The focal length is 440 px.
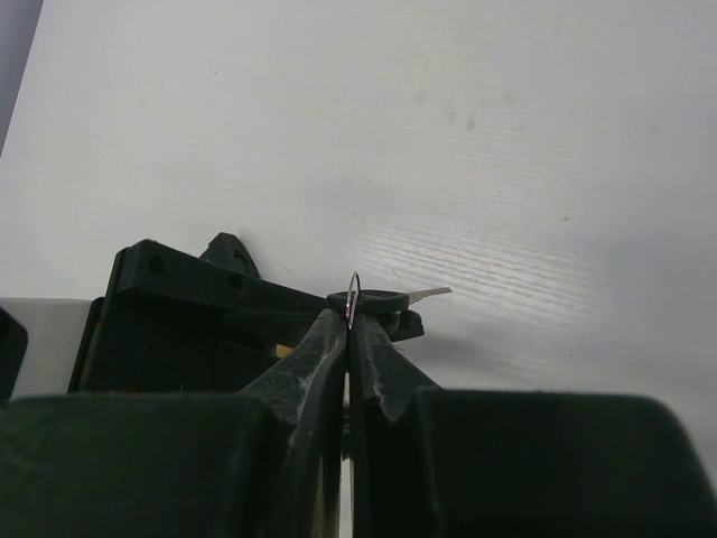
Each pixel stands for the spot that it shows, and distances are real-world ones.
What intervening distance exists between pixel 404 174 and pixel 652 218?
160 millimetres

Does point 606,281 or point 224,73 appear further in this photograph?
point 224,73

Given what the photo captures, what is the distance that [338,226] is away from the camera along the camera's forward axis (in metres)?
0.345

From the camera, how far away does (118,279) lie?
167 mm

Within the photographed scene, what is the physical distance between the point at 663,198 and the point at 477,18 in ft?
0.593

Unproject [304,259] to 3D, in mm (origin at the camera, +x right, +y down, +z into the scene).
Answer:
(-41, -5, 355)

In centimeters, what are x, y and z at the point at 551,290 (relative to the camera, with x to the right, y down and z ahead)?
(12.2, 1.6, 27.4)

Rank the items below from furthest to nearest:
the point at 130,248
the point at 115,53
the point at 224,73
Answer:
the point at 115,53 → the point at 224,73 → the point at 130,248

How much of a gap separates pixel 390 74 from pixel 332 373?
309 millimetres

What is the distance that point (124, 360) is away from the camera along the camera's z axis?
0.158m

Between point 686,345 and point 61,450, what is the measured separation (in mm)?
294

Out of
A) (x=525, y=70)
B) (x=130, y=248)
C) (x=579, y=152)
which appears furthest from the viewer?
(x=525, y=70)

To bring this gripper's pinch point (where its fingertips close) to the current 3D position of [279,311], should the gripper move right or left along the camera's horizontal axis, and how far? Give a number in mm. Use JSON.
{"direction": "left", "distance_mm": 29}

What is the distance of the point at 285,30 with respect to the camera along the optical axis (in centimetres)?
39.8

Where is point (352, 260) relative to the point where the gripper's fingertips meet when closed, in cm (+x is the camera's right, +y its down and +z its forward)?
(0.0, -2.2, 18.7)

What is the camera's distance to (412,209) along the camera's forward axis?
0.321 metres

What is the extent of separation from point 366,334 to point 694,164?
0.809 ft

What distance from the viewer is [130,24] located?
502mm

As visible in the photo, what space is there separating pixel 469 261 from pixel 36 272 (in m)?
0.505

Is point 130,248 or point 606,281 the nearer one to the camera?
point 130,248

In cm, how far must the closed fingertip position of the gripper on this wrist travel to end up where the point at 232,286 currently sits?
6.0

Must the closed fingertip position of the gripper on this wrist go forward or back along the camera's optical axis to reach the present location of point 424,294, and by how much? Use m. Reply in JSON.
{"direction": "forward", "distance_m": 0.157}

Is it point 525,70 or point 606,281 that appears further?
point 525,70

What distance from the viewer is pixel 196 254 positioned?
0.407 metres

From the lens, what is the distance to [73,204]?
1.647 feet

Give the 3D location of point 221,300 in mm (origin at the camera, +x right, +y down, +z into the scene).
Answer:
(-54, 14, 175)

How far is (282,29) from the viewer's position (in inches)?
15.74
